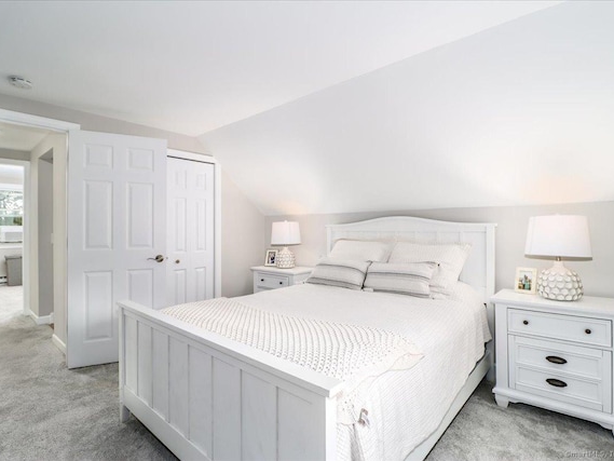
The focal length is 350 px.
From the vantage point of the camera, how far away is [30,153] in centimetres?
446

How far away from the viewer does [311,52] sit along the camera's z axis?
2000 millimetres

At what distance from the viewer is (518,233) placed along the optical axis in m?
2.62

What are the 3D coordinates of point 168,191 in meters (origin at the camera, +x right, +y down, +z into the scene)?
(-1.45, -0.41, 3.63)

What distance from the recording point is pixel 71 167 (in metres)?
2.87

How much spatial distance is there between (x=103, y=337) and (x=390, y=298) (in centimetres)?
248

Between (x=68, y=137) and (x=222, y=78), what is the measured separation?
1.53 m

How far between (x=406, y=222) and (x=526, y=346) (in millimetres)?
1347

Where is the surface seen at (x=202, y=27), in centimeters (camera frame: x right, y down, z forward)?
(-54, -105, 179)

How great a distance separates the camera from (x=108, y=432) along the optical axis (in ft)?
6.41

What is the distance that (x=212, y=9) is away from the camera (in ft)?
5.38

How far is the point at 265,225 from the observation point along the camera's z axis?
182 inches

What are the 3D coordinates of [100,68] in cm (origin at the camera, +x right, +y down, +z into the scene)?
(-135, -106, 227)

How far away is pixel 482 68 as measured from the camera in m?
1.94

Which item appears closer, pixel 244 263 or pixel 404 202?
pixel 404 202

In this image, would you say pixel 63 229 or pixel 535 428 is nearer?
pixel 535 428

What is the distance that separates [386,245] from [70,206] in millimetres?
2683

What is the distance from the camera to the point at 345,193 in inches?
136

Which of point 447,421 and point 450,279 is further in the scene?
point 450,279

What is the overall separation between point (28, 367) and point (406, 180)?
354 centimetres

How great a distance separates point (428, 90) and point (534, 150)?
0.80 m

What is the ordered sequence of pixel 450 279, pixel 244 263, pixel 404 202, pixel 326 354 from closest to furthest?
1. pixel 326 354
2. pixel 450 279
3. pixel 404 202
4. pixel 244 263

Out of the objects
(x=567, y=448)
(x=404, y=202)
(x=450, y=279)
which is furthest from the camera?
(x=404, y=202)
